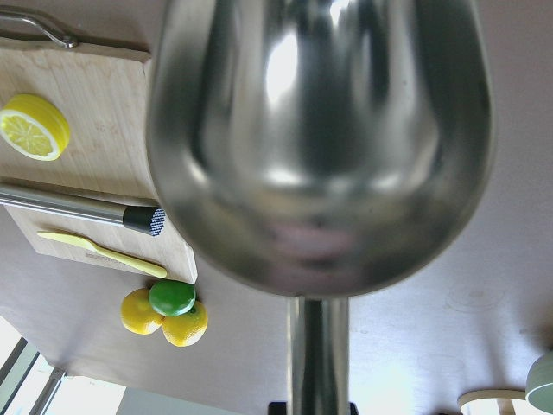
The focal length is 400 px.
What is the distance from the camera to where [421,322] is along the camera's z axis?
1.758 ft

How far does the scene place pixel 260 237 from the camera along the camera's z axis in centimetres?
13.4

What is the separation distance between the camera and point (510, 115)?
0.971ft

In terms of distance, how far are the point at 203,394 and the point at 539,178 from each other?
0.916 meters

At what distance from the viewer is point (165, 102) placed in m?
0.121

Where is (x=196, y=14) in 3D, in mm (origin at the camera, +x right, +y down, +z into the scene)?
(-28, -66, 138)

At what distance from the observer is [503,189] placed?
34.7cm

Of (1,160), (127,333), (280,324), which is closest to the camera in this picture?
(1,160)

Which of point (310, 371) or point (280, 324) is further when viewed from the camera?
point (280, 324)

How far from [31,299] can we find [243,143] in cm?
79.7

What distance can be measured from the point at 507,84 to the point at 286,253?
241mm

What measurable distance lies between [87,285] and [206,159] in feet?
2.071

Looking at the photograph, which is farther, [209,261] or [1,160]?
[1,160]

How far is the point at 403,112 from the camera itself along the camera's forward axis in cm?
12.0

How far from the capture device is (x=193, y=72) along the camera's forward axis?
12.4 cm

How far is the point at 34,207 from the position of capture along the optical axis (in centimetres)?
43.9

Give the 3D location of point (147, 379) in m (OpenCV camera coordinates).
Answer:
(-0.325, 0.431, 0.996)

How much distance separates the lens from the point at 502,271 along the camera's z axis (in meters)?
0.427

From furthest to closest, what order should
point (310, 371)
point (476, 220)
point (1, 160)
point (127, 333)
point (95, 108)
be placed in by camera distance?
point (127, 333) → point (1, 160) → point (476, 220) → point (95, 108) → point (310, 371)

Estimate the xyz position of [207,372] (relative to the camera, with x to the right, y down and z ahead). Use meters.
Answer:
(-0.151, 0.358, 0.863)

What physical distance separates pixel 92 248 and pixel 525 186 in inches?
19.43

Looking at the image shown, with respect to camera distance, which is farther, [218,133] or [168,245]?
[168,245]

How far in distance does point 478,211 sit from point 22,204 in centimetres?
47.4
